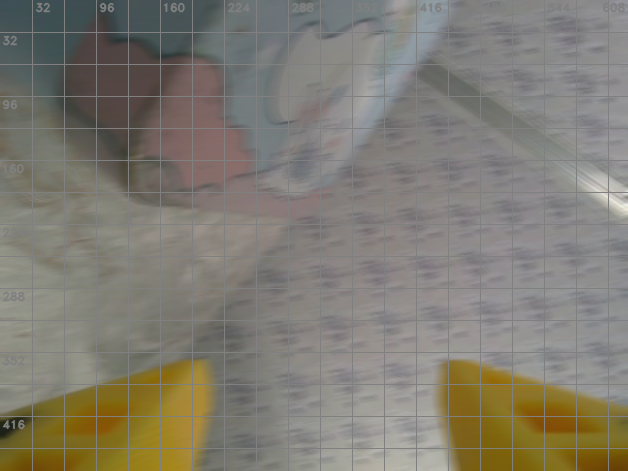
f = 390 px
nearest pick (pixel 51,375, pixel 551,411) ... Pixel 551,411
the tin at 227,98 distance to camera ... 65 millimetres
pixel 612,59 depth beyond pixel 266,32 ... 418 millimetres
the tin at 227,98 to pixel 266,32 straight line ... 12 millimetres
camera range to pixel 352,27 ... 92 millimetres
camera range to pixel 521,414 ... 68 millimetres
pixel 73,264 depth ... 201 millimetres
